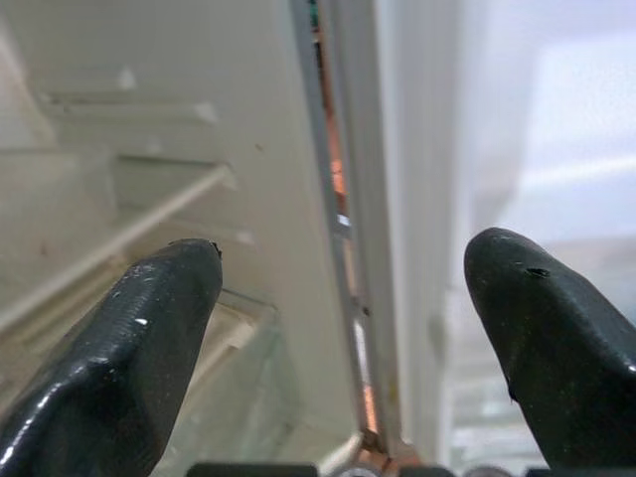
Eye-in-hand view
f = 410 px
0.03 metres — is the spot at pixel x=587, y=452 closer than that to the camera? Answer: no
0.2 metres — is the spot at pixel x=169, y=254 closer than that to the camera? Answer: yes
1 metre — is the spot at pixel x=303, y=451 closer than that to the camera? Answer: yes
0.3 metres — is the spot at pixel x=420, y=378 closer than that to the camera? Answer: no
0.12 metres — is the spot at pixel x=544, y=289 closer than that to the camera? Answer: yes
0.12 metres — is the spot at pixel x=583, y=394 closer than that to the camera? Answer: yes
